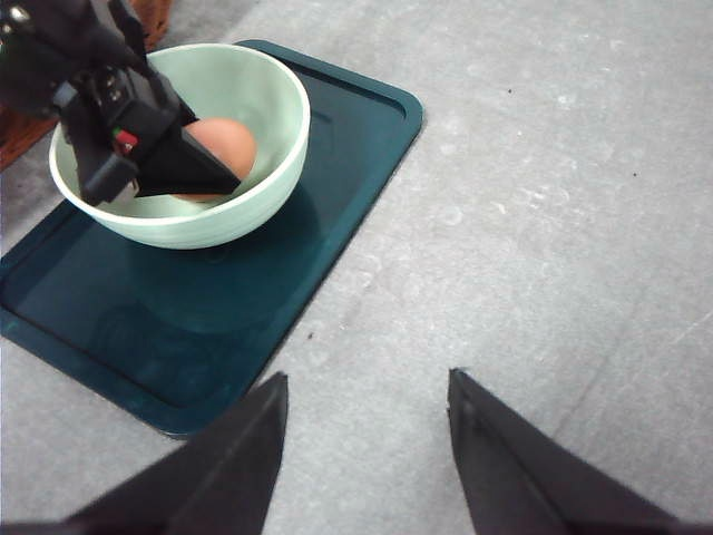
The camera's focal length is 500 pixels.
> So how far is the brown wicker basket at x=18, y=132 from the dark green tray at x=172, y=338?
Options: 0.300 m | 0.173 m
0.173 m
